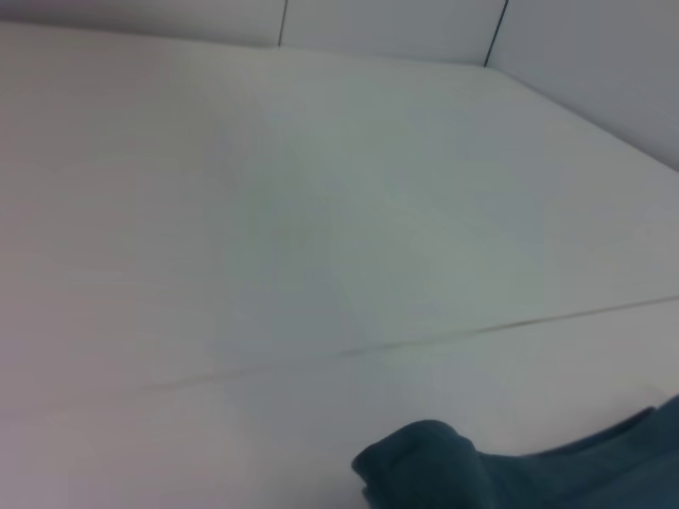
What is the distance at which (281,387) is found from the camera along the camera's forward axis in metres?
0.33

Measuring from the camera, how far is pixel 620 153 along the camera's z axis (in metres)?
0.84

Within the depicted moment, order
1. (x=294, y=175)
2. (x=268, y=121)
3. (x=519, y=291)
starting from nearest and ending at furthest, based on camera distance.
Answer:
(x=519, y=291) < (x=294, y=175) < (x=268, y=121)

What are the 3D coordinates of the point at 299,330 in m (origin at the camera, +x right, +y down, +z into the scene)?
(-0.019, 0.042, 0.375)

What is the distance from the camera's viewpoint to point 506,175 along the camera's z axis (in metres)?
0.67

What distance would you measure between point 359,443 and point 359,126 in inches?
17.77

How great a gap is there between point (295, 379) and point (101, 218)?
18.3 centimetres

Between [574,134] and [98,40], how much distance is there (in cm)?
60.4

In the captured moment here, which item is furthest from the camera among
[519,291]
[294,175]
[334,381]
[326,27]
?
[326,27]

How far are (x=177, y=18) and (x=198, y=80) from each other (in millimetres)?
150

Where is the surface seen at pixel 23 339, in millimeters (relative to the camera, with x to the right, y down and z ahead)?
(-152, 40, 321)

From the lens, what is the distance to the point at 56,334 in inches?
12.94

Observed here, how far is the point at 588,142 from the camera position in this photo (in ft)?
2.77

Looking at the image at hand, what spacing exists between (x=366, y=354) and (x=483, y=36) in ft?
2.71

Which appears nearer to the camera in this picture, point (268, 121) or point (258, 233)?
point (258, 233)

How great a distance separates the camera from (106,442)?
0.28 meters

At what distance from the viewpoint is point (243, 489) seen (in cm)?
27.5

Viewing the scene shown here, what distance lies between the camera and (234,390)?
1.059ft

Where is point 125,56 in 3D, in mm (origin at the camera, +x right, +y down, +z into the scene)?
(-227, -222, 715)

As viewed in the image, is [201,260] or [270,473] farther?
[201,260]

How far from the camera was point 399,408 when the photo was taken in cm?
33.8

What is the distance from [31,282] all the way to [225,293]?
106 millimetres

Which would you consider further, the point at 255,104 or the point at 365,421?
the point at 255,104
